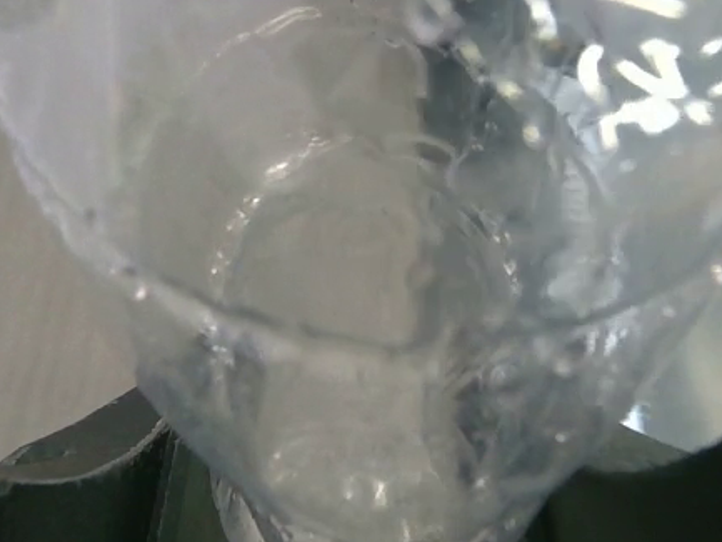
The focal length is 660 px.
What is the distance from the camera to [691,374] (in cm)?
40.6

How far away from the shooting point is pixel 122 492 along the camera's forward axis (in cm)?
6.2

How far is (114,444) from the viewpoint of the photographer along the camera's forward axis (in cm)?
7.8

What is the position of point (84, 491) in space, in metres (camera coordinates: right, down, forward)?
(-0.023, 0.018, 0.054)

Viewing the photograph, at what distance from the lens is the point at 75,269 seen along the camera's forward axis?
1.377 ft

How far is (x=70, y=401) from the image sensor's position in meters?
0.38

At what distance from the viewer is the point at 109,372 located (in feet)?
1.27

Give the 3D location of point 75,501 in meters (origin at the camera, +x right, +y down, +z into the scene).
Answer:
(-0.023, 0.018, 0.052)

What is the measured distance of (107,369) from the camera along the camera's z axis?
38.9cm

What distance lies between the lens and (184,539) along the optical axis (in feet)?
0.28

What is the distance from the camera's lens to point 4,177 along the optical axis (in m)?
0.45
